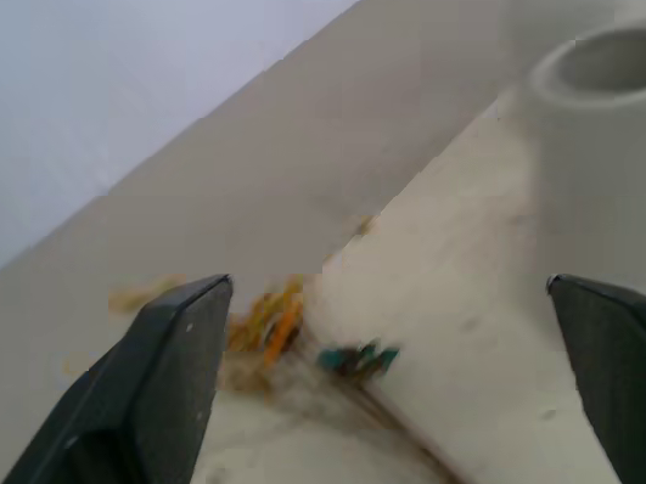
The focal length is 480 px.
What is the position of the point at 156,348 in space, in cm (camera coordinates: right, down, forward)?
(-2.4, 1.6, 7.0)

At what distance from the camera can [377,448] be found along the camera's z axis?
243mm

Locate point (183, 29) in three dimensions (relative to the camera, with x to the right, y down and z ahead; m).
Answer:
(-0.179, -0.273, 0.628)

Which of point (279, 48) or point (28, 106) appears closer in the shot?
point (28, 106)

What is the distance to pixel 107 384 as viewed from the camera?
6.5 centimetres

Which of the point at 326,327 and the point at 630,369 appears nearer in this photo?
the point at 630,369

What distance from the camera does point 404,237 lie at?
35.0 cm

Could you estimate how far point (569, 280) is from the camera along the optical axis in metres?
0.093

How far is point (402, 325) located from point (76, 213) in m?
0.490

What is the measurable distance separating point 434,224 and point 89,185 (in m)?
0.462

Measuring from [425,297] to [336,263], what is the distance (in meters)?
0.082

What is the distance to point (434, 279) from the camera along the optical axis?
12.15 inches

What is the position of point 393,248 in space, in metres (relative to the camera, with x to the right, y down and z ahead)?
(0.051, 0.005, 0.345)

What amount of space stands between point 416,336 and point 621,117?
16.8 centimetres

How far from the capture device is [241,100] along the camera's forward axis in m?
0.677

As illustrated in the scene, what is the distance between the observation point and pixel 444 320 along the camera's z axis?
0.924ft

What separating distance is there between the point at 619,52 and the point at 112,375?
0.664ft

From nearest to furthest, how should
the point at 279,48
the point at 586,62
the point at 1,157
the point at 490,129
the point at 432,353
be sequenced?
the point at 586,62 < the point at 432,353 < the point at 490,129 < the point at 1,157 < the point at 279,48

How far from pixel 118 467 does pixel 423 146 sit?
0.397 m

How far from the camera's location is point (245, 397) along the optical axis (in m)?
0.300

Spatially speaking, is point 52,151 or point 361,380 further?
point 52,151

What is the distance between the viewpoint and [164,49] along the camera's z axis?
2.039ft

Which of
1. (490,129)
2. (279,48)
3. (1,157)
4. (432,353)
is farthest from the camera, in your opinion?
(279,48)
